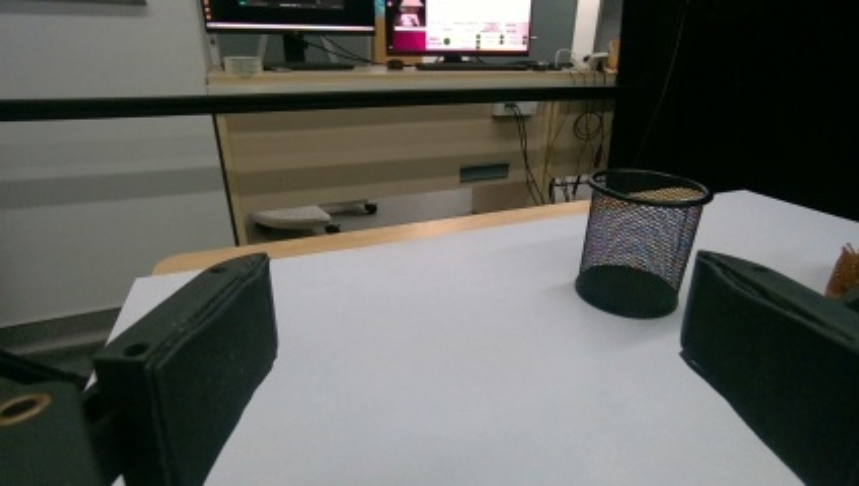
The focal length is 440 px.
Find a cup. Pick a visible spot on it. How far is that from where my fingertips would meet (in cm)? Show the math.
Where the fingertips would meet: at (468, 271), depth ≈ 11.4 cm
Cup: at (649, 203), depth ≈ 30.5 cm
Ahead = object depth − fingertip depth = 30.5 − 11.4 = 19.1 cm
Right of the fingertips ≈ 14.2 cm
Down from the fingertips ≈ -3.5 cm
Total distance = √(ahead² + right² + down²) = √(19.1² + 14.2² + (-3.5)²) = 24.1 cm
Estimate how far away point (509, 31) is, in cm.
180.9
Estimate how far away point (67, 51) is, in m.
1.098
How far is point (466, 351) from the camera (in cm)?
30.5
